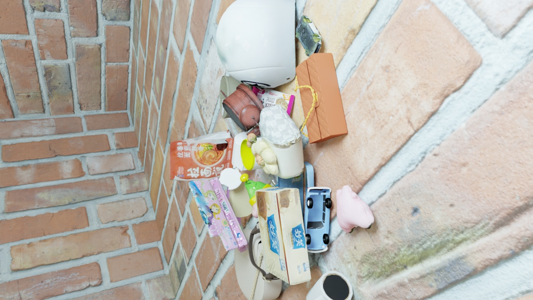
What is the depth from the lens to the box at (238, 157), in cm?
114.7
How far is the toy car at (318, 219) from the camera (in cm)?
86.8
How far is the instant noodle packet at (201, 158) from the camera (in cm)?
133.1
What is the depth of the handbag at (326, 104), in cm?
82.2
